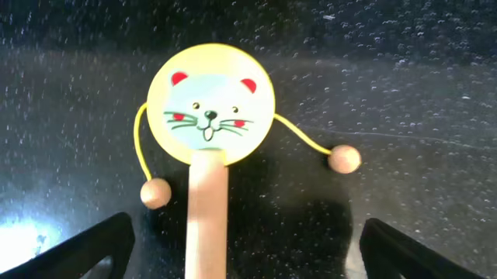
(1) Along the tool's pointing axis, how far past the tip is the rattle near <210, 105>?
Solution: approximately 1.5 cm
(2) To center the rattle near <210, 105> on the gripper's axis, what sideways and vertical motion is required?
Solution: 1.4 cm left, 4.2 cm up
